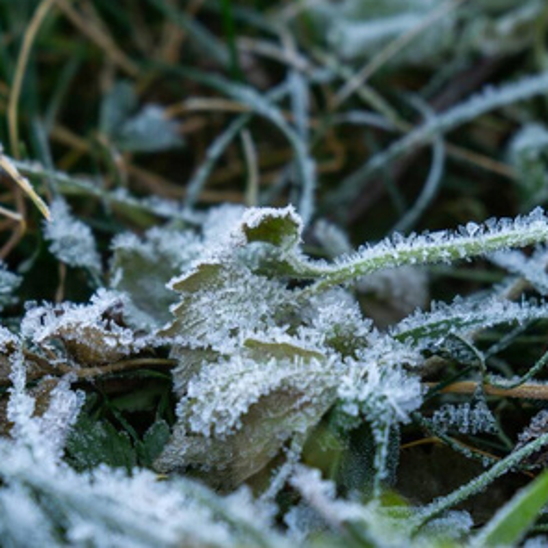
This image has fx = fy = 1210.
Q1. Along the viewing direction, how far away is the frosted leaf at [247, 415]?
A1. approximately 18.9 cm

